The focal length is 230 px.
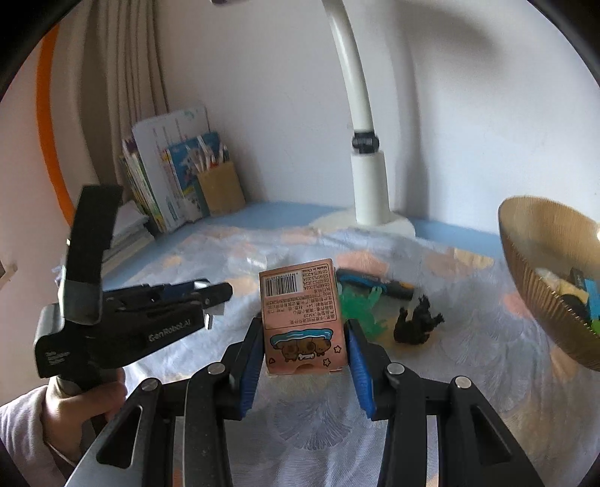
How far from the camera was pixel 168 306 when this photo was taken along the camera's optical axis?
0.13 meters

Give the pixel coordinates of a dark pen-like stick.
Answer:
(374, 283)

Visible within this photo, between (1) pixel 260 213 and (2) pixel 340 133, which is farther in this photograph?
(1) pixel 260 213

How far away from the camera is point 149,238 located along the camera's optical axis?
0.52m

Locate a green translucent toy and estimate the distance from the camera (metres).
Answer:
[358, 307], 0.189 metres

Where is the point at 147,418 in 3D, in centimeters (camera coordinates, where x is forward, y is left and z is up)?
(4.7, 4.6, -4.8)

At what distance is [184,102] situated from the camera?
562 mm

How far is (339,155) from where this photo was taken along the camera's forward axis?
38.8 cm

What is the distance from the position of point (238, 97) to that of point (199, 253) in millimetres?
382

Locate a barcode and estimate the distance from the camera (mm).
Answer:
(283, 284), 133 mm

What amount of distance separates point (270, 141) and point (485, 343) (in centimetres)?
51.4

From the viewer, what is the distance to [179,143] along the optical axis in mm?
475

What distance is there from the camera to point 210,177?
500mm

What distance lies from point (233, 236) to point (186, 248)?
0.11 m

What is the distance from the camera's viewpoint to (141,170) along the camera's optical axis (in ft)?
1.50

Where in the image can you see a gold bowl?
[532, 269]

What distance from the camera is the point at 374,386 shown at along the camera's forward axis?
0.07 meters

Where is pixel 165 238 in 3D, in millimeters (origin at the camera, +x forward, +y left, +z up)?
(520, 339, 56)

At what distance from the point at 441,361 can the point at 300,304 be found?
12.5cm

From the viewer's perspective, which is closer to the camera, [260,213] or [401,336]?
[401,336]

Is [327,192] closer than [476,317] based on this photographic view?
No
